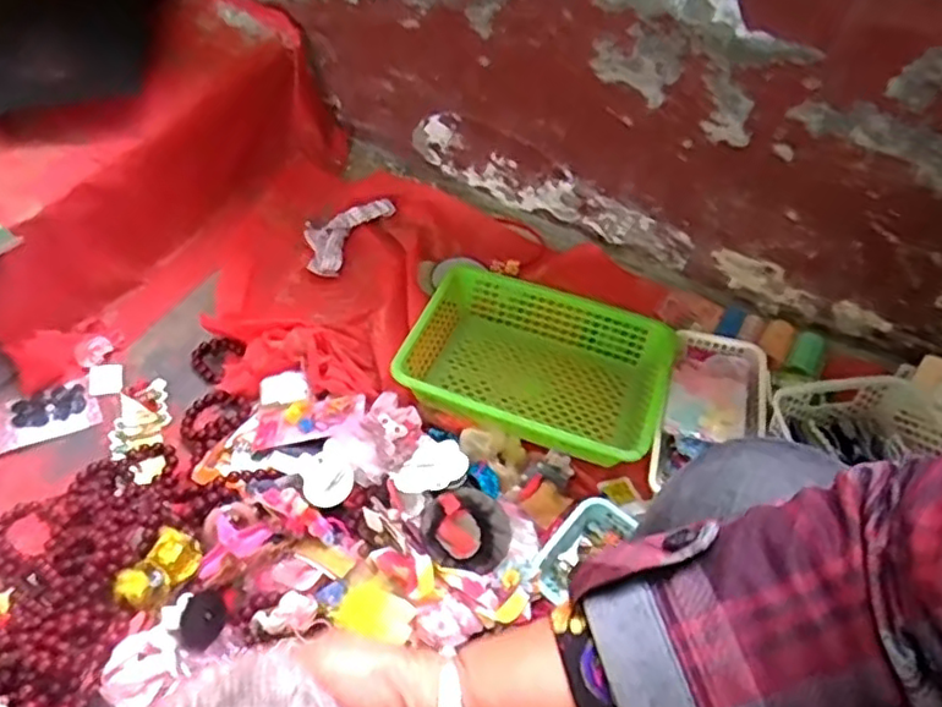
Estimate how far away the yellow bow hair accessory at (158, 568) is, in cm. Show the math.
Opposite edges: (192, 536), (126, 605)
Actual size: about 9.9 cm
Size in the image = sqrt((192 - 126)^2 + (605 - 536)^2) = 95 px
Focal length: about 730 px
Depth = focal length * actual size / size in the image = 730 * 9.9 / 95 = 76.1 cm
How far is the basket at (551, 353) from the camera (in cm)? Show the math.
Opposite edges: (412, 326), (664, 410)
Actual size: about 34.9 cm
Size in the image = sqrt((664 - 412)^2 + (410 - 326)^2) = 266 px
Depth = focal length * actual size / size in the image = 730 * 34.9 / 266 = 95.8 cm
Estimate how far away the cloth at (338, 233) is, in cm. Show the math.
Opposite edges: (384, 197), (314, 275)
Actual size: about 16.6 cm
Size in the image = sqrt((384 - 314)^2 + (275 - 197)^2) = 105 px
Depth = focal length * actual size / size in the image = 730 * 16.6 / 105 = 115.4 cm
